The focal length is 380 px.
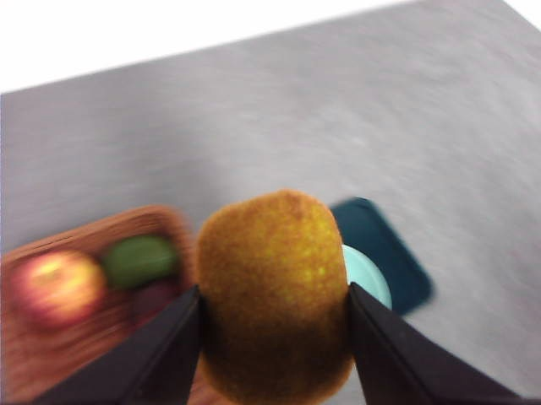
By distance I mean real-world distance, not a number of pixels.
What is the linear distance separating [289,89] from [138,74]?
9.64 inches

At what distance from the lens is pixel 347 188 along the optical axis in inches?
21.92

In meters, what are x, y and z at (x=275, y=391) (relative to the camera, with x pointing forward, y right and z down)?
(0.106, 0.000, 0.052)

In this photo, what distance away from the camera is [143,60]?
0.63 metres

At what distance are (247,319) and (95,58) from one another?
59.9 centimetres

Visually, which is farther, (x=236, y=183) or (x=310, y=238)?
(x=236, y=183)

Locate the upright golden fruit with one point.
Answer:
[275, 296]

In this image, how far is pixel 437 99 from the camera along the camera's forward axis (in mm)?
678

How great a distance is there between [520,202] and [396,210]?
20.1 cm

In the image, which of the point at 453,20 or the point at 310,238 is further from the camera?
the point at 453,20

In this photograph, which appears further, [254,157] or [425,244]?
[254,157]

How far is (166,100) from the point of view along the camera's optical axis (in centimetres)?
59.8

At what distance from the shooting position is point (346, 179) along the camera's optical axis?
565mm

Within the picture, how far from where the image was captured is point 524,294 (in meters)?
0.51

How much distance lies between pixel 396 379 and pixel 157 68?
0.64 metres

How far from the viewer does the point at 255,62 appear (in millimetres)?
666

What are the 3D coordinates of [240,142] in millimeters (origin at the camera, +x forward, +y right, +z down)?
(575, -55, -92)

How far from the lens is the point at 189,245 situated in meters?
0.41
